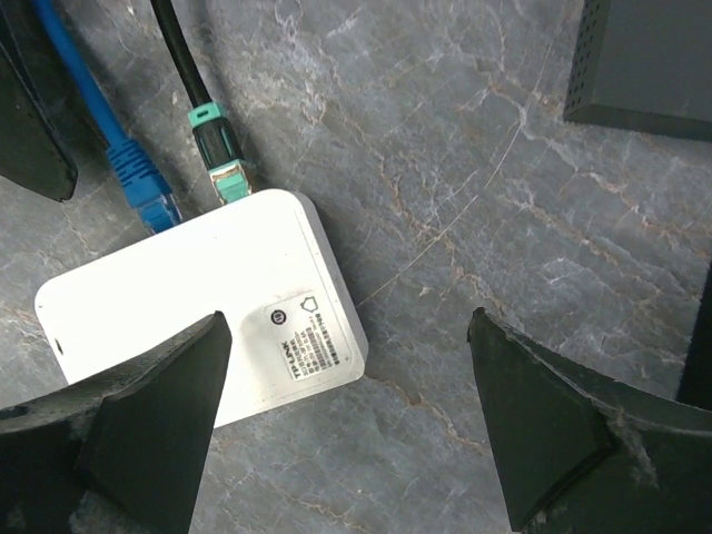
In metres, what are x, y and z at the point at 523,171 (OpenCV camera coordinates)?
(0.062, -0.035, 0.177)

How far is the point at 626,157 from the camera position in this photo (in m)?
0.174

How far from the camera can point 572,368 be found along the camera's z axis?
0.098 metres

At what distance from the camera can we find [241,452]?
194mm

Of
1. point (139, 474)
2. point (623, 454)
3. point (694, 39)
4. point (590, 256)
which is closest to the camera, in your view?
point (623, 454)

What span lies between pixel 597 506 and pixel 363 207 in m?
0.128

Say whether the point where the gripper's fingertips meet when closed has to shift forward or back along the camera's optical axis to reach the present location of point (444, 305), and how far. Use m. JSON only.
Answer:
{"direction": "forward", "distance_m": 0.034}

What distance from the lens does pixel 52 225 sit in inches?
7.40

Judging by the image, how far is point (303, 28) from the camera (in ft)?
0.576

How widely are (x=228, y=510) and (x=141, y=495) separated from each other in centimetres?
12.4

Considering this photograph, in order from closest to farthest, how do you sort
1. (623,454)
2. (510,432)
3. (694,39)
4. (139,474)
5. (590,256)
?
(623,454) < (139,474) < (510,432) < (694,39) < (590,256)

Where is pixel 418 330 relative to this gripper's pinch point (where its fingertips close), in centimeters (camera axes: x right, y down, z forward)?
(2.6, 0.7, 3.5)

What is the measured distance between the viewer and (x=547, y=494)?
0.091m

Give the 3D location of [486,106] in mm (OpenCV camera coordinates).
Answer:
(48, -59, 175)

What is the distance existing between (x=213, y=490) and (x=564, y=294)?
0.525 ft

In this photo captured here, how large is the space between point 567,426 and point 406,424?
11.3cm

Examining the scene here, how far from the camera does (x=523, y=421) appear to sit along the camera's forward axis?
0.103 metres

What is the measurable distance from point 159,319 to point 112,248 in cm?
4.5

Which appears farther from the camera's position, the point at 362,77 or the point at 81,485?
the point at 362,77

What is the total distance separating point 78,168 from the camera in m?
0.185

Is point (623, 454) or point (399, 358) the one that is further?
point (399, 358)

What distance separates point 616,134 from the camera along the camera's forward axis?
0.174 m

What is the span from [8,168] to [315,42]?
11.7cm

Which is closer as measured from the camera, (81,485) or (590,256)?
(81,485)

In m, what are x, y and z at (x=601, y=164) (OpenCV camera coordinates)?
(0.090, -0.038, 0.175)

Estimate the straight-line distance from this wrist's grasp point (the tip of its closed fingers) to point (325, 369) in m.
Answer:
0.022

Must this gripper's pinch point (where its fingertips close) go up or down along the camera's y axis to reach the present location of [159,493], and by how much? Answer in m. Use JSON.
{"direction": "down", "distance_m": 0.028}
